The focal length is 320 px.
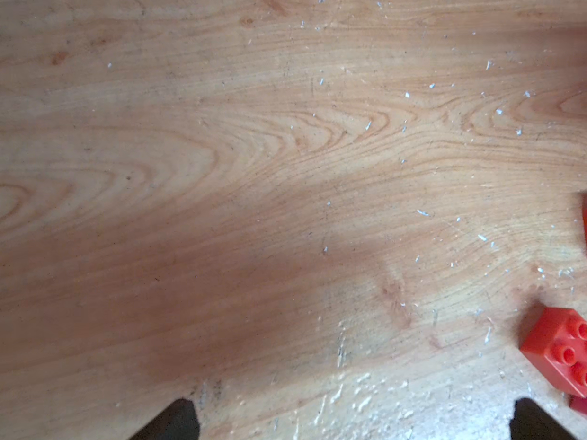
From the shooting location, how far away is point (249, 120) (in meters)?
0.18

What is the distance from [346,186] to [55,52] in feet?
0.53

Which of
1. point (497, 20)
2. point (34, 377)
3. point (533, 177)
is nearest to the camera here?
point (34, 377)

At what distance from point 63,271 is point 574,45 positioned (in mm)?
339

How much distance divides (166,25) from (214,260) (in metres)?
0.13

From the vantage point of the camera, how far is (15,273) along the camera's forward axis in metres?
0.17

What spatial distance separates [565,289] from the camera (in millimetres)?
167

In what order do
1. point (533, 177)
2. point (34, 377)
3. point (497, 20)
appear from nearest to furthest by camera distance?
point (34, 377)
point (533, 177)
point (497, 20)

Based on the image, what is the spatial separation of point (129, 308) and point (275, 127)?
0.11 meters

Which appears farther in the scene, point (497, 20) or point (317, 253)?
point (497, 20)

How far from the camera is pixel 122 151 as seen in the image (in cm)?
18.0

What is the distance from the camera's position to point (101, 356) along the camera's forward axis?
0.16m

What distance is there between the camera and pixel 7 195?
0.572 ft

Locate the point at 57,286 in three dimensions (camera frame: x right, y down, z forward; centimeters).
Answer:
(-10.5, 2.9, 16.6)

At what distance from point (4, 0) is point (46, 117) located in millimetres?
64

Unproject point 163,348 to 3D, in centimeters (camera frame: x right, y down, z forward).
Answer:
(-5.9, 5.7, 16.0)

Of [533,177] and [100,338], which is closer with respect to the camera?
[100,338]

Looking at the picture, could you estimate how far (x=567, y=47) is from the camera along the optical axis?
202 millimetres

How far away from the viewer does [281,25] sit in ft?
0.65

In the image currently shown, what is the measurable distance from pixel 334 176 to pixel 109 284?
0.395 feet

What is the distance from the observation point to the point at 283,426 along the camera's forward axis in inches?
5.98

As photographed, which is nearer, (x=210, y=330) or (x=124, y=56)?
(x=210, y=330)

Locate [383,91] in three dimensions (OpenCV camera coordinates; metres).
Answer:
(0.056, -0.073, 0.191)
